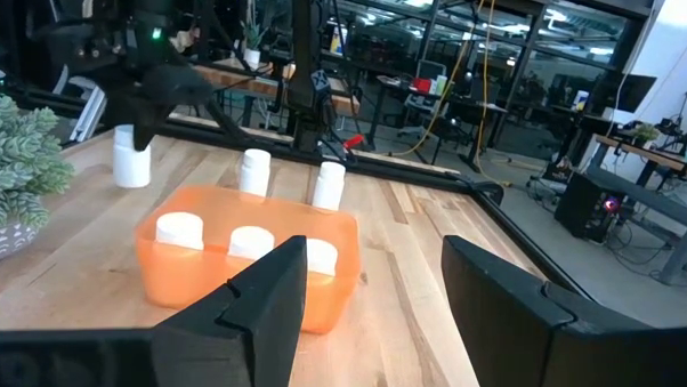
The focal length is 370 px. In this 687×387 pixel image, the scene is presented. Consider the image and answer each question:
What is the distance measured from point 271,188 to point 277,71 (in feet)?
4.210

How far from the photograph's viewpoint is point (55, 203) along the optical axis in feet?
1.396

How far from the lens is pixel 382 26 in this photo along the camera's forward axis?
12.472 feet

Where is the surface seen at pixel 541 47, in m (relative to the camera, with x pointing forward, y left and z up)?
(3.990, -2.155, 1.589)

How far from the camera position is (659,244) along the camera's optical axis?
9.939 feet

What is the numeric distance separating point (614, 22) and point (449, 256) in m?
5.069

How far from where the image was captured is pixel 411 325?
364mm

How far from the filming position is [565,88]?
157.15 inches

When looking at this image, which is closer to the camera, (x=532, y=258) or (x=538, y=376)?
(x=538, y=376)

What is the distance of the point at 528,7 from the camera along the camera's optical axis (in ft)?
12.107

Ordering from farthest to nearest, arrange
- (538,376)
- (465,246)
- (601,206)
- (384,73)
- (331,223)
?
(384,73), (601,206), (331,223), (465,246), (538,376)

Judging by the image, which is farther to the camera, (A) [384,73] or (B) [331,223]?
(A) [384,73]

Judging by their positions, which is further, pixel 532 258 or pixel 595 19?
pixel 595 19

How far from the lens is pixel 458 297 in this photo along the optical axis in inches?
3.75

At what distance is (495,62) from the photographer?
3.893m

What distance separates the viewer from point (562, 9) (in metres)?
3.896

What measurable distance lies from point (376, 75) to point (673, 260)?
275.7cm

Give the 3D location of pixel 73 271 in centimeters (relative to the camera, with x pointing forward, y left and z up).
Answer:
(33.2, 24.1, -6.9)

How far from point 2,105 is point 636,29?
5169 mm

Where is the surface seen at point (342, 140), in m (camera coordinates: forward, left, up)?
(0.795, 0.001, 0.112)

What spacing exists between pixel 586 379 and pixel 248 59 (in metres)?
2.099

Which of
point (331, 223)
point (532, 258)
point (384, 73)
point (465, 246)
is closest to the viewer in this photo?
point (465, 246)

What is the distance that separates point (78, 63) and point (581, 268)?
2768 millimetres
